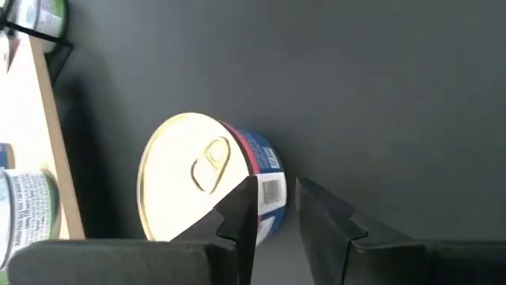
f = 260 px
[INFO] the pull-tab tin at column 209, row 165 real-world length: 3.0 cm
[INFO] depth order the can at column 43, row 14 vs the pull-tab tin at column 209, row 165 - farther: the can
